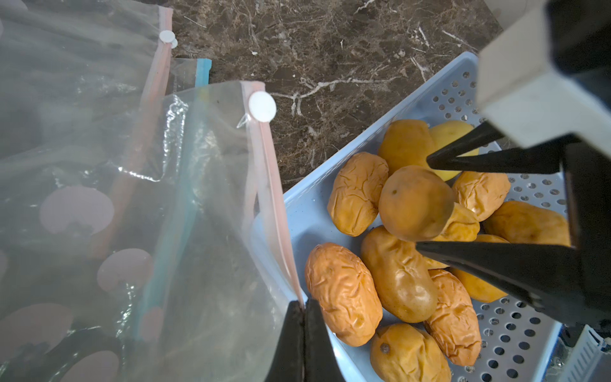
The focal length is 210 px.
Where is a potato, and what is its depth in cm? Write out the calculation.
Location: (361, 178)
Opposite edges: (345, 234), (368, 153)
Apparent span = √((368 − 345)² + (234 − 153)²) = 84 px
Physical span ≈ 8.4 cm
Distance from the camera = focal length × physical span ÷ apparent span = 210 × 8.4 ÷ 84 = 21.0 cm
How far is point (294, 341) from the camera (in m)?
0.071
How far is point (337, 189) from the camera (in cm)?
22.0
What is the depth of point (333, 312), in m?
0.187
